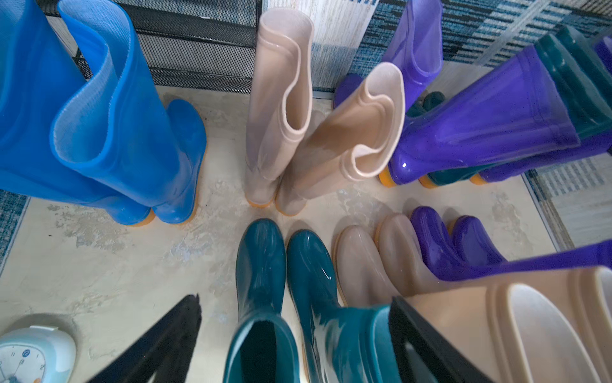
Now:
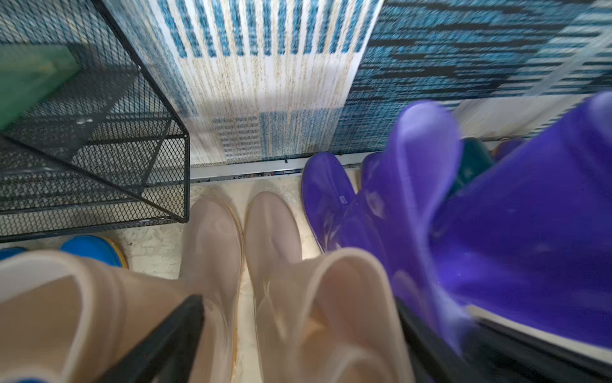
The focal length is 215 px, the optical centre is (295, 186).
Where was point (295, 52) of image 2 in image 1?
out of view
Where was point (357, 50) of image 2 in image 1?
[372, 3]
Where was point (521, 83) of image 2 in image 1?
[470, 53]
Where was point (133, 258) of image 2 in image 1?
[208, 129]
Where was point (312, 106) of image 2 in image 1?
[338, 43]
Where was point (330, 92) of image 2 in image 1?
[351, 34]
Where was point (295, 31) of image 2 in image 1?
out of view
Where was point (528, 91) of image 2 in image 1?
[475, 61]
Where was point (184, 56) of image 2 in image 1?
out of view
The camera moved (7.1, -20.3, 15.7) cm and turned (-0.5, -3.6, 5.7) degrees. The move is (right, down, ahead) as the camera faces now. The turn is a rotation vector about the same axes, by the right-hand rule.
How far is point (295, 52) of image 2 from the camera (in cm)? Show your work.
Same point in image 1: out of view, so can't triangulate
Depth by eye ≈ 23.5 cm
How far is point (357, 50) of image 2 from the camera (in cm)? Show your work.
Same point in image 1: (372, 3)
Lens distortion: small, but non-square pixels can throw off triangulation
Depth by eye ≈ 24.7 cm
